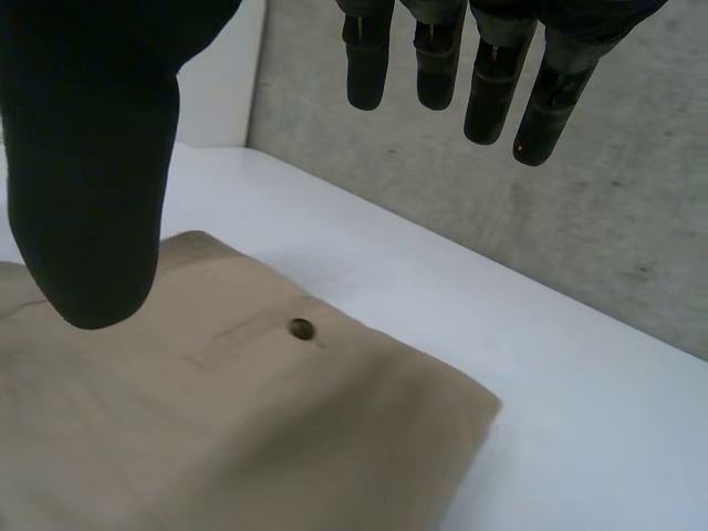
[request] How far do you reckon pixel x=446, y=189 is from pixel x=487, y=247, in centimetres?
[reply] 11.5 centimetres
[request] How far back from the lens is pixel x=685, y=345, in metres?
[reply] 0.556 metres
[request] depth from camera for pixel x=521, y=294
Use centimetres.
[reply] 60.4 centimetres
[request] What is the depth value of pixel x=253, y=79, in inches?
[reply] 36.0 inches
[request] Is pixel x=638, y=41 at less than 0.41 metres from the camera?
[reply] no
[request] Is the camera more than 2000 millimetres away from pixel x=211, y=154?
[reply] no
